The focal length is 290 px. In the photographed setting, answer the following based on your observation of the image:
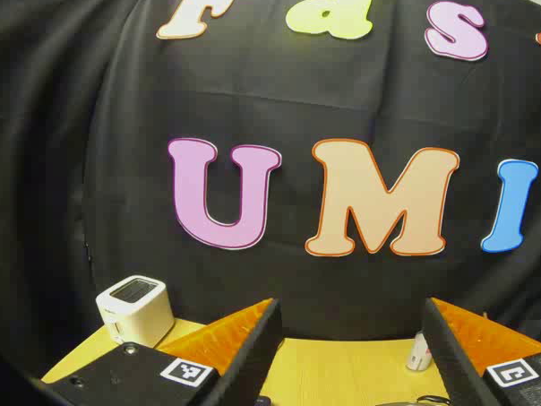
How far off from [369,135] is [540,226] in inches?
22.52

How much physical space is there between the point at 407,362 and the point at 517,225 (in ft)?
1.65

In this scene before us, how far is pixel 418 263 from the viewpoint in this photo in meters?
0.63

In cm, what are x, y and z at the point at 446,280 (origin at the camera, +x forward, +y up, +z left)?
(62.0, -24.5, -43.8)

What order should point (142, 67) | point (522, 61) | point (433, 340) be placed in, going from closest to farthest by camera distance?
point (433, 340), point (522, 61), point (142, 67)

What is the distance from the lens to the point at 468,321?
0.10 m

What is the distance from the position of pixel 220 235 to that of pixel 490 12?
104.1 cm

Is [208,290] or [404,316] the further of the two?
[208,290]

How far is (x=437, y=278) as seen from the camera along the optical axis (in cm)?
62.4

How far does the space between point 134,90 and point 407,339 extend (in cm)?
115.7

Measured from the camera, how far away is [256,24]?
632mm

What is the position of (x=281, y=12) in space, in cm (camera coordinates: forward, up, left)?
(61.2, 56.9, 1.1)

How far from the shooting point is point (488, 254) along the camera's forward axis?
57.7 cm

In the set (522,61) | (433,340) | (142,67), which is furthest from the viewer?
(142,67)

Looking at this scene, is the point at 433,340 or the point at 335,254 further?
the point at 335,254

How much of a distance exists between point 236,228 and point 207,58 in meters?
0.51

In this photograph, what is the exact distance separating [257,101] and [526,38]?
0.81 meters

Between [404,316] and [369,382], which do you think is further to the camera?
[404,316]

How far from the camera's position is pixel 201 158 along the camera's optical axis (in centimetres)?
70.8

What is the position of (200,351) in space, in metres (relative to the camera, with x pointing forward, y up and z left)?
(0.102, -0.068, 0.034)

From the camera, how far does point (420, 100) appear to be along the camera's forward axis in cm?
56.1

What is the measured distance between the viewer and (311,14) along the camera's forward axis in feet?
1.95

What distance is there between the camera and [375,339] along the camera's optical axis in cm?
70.6
